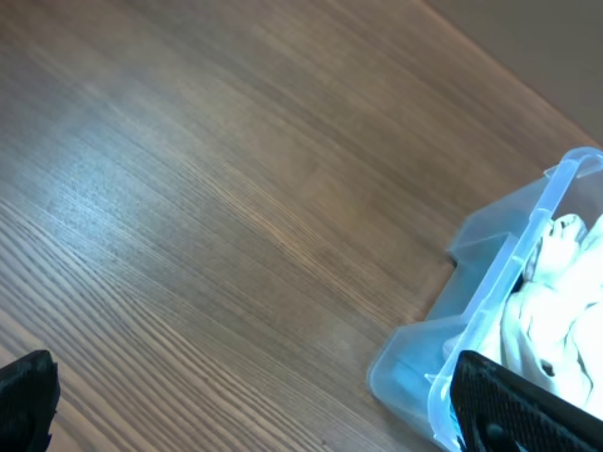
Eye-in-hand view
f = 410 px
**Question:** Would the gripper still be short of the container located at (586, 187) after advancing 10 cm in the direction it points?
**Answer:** yes

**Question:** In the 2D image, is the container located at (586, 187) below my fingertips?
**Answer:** no

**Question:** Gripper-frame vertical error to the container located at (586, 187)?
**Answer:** 5.2 cm down

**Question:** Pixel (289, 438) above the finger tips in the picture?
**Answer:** no

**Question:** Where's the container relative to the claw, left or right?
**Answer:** right

